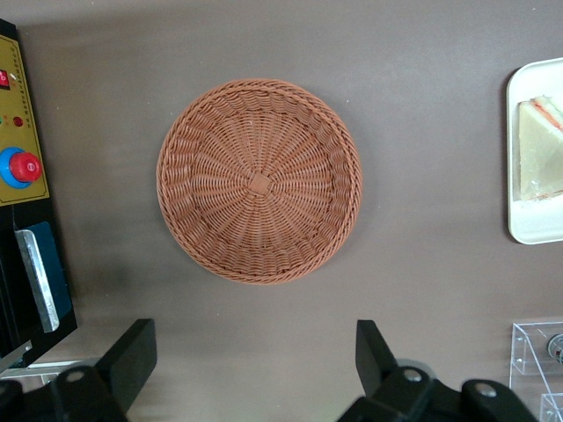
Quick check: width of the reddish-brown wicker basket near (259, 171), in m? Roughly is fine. About 0.29 metres
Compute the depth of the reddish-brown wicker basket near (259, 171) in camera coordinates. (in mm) About 516 millimetres
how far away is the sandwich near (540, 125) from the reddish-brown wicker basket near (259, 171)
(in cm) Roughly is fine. About 39 centimetres
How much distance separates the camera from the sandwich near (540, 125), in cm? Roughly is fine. About 46 centimetres
